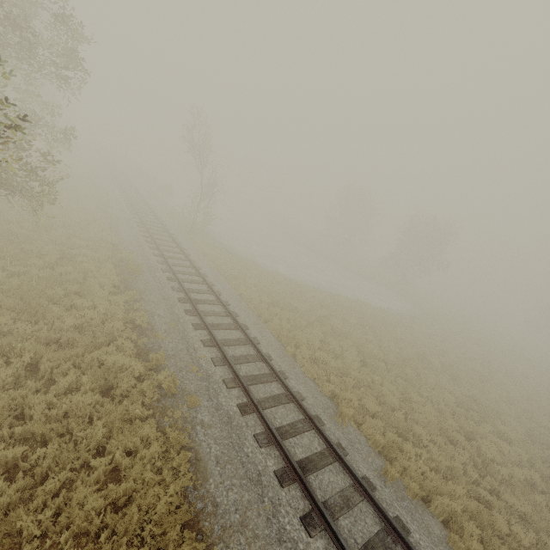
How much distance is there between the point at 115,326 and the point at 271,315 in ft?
24.9

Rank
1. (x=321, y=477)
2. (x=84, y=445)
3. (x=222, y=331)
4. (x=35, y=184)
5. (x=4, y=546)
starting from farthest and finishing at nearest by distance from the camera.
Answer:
(x=35, y=184)
(x=222, y=331)
(x=321, y=477)
(x=84, y=445)
(x=4, y=546)

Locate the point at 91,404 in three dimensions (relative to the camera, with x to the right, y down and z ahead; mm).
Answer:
(-4563, 3217, 6840)

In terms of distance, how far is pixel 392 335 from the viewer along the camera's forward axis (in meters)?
19.5

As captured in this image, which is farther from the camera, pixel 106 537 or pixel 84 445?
pixel 84 445

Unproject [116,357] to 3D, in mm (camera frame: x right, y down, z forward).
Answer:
(-4480, 2343, 7770)

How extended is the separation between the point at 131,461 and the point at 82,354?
3671mm

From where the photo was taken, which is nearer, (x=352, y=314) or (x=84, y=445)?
(x=84, y=445)

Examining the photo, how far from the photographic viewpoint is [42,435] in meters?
5.92

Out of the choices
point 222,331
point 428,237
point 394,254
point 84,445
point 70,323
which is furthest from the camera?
point 394,254

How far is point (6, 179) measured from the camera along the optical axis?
9.53 metres

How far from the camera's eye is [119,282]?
39.6 ft

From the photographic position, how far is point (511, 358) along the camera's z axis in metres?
27.2

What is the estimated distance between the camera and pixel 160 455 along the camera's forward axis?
20.6 ft

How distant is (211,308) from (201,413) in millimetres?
5682

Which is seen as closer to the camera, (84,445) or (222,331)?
(84,445)

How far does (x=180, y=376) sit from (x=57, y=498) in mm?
3573

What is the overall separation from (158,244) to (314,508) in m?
15.5

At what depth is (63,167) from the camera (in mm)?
27250
